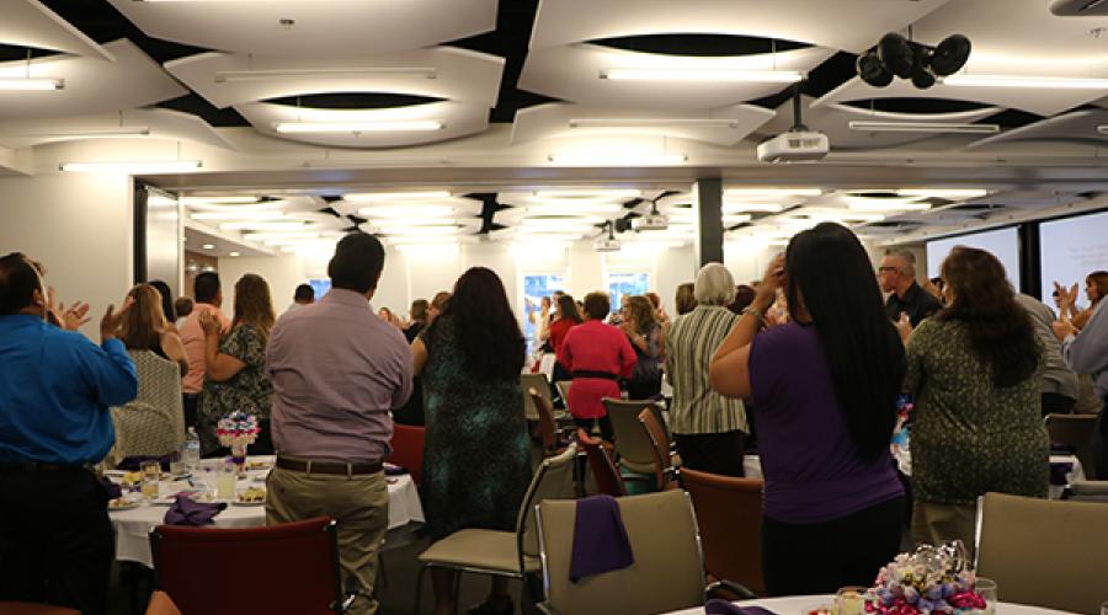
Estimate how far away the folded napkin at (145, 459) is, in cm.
419.5
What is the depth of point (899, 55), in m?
5.965
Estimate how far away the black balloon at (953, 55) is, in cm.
603.5
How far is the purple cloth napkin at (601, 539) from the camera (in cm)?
266.6
